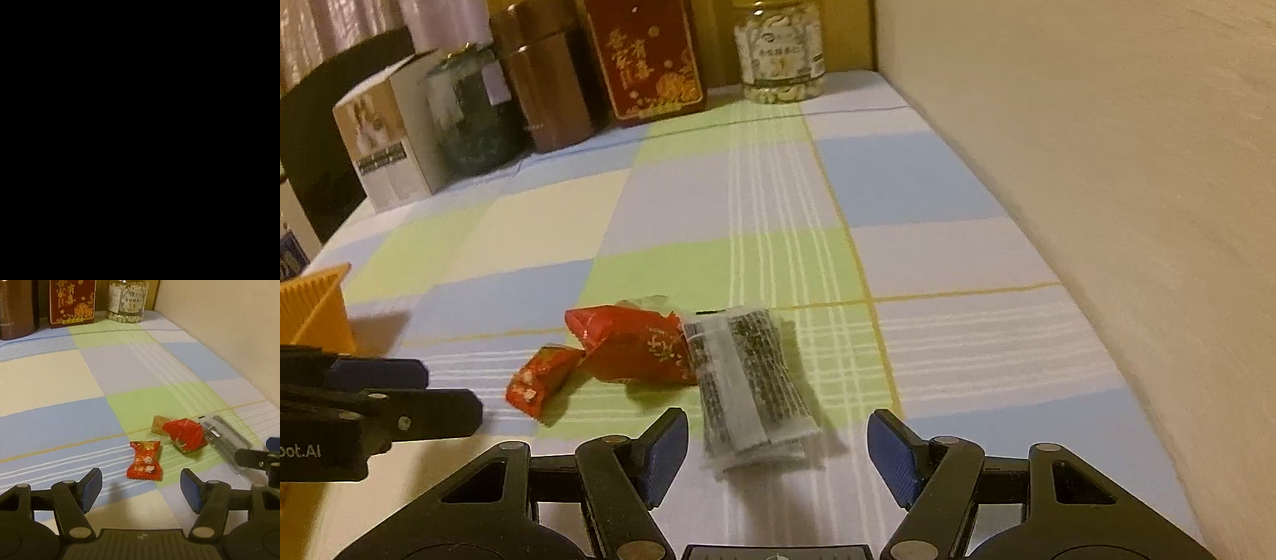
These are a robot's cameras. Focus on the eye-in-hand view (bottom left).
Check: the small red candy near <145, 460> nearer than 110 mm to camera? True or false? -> False.
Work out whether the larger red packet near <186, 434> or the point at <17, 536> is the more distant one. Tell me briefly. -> That's the larger red packet near <186, 434>.
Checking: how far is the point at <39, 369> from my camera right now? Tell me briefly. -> Roughly 309 mm from the viewpoint.
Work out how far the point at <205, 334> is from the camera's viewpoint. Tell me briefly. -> Somewhere near 468 mm.
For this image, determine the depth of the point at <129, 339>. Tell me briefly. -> Looks like 425 mm.
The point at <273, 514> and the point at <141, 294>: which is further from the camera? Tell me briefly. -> I think the point at <141, 294>.
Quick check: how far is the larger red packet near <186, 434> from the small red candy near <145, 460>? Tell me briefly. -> Close to 49 mm.
